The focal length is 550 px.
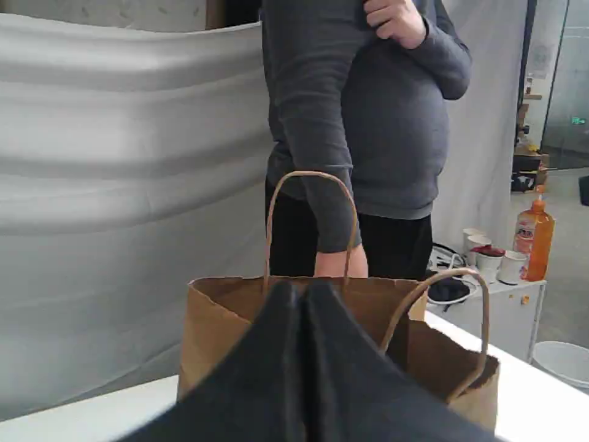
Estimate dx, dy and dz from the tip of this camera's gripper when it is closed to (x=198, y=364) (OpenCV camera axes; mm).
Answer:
(-75, 86, 306)

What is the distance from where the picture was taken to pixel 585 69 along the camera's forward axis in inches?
199.70

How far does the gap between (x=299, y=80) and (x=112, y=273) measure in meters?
0.618

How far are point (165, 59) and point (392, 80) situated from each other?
18.30 inches

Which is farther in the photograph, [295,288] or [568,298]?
[568,298]

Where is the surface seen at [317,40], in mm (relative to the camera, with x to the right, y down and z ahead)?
(36, -286, 861)

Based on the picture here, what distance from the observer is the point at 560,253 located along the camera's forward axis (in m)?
4.533

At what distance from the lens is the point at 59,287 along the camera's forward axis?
115.3 centimetres

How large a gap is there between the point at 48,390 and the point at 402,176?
2.831 ft

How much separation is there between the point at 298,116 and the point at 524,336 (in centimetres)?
141.8

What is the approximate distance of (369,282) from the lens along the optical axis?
0.486m

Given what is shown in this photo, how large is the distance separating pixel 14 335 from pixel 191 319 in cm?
86.9

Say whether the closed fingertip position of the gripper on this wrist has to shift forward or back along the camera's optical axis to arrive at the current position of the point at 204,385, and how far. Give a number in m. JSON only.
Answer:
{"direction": "back", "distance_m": 0.047}

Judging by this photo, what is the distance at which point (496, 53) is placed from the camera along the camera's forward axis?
74.76 inches

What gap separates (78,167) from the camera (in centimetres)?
109.0

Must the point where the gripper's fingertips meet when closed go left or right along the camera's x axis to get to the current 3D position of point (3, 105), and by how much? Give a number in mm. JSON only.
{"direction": "left", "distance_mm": 526}

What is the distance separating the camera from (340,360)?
3.31 inches

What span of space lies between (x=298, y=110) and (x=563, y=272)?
386.2 cm

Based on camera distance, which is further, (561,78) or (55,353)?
(561,78)

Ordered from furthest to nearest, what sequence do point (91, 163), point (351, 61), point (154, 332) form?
point (154, 332)
point (91, 163)
point (351, 61)

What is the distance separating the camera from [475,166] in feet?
6.502

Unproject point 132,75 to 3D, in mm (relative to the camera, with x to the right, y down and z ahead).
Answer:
(-323, -290, 1097)

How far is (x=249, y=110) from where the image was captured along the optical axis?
1.267 metres

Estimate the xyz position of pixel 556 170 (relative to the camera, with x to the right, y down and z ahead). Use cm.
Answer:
(257.2, -49.9, 543.2)

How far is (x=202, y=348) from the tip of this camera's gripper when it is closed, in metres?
0.316

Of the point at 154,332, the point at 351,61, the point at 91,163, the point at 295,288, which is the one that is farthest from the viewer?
the point at 154,332

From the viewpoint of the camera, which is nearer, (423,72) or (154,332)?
(423,72)
